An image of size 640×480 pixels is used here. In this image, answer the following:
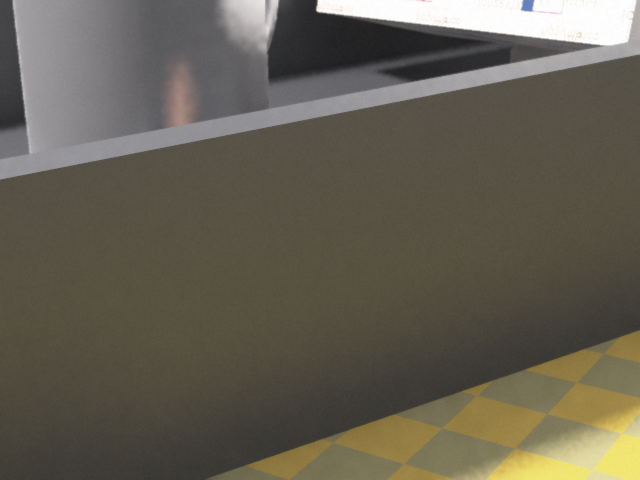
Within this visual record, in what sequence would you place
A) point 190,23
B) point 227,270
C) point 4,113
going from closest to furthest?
point 227,270 → point 190,23 → point 4,113

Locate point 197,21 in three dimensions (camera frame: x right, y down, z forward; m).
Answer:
(-0.040, -0.071, 0.418)

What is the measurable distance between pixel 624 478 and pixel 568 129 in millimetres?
83

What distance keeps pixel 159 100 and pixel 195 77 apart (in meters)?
0.01

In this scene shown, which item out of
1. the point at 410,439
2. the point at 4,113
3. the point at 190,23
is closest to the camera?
the point at 410,439

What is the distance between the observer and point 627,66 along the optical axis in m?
0.31

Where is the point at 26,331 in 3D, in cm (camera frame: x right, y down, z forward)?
(-5.5, 1.7, 24.1)

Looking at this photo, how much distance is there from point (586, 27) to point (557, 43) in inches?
1.78

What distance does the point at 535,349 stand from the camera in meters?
0.32

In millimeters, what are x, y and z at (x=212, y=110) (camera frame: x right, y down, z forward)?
(-36, -44, 431)

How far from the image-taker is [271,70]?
1.942 ft

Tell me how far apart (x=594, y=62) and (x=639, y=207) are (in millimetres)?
44

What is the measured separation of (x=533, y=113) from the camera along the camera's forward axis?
0.29 meters

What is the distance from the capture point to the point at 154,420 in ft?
0.86

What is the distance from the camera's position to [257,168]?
0.847 feet

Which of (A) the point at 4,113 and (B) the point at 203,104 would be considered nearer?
(B) the point at 203,104

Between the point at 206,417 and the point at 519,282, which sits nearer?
the point at 206,417

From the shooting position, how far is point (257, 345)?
27.1cm

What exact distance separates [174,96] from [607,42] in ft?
0.47

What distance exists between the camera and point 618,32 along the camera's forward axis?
42.1 cm

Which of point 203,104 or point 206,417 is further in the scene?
point 203,104

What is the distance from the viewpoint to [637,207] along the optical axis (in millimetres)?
323
